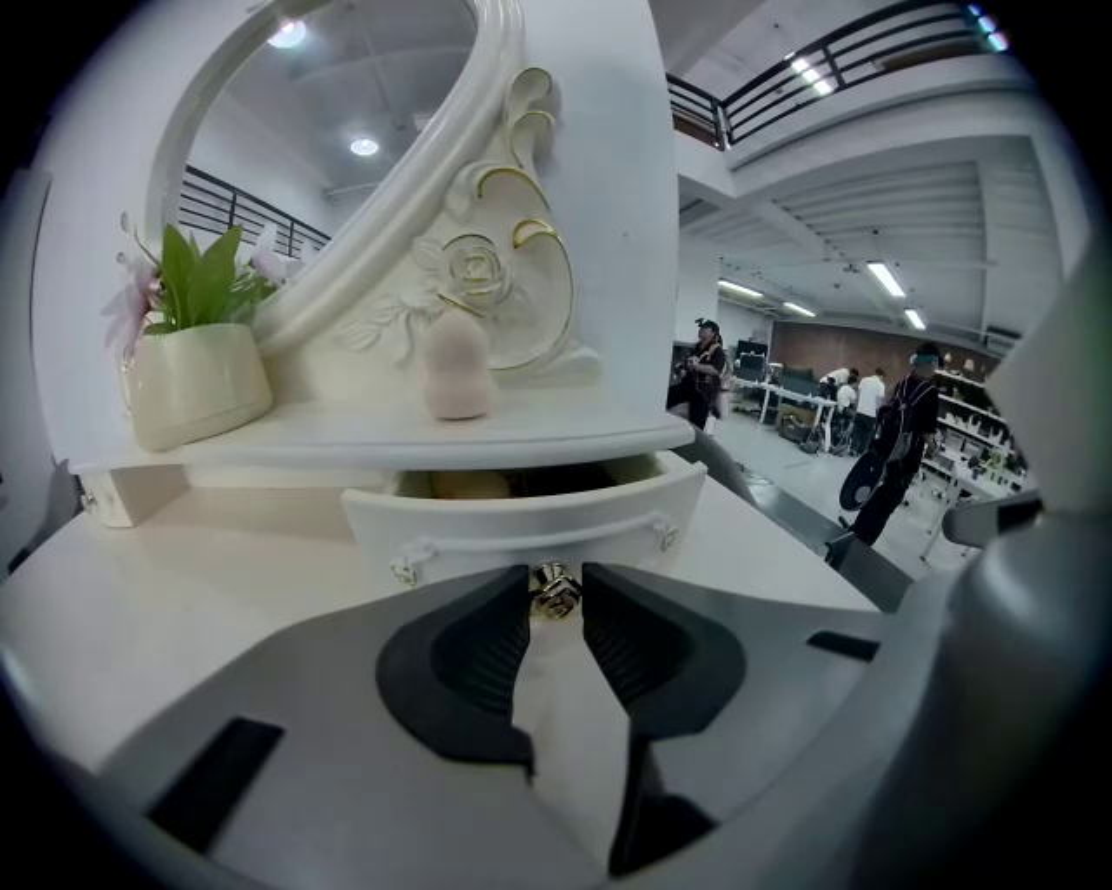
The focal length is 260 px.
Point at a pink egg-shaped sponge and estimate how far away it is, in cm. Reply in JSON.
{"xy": [457, 369], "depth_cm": 12.7}
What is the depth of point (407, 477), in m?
0.105
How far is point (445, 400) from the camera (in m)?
0.129
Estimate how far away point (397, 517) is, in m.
0.096
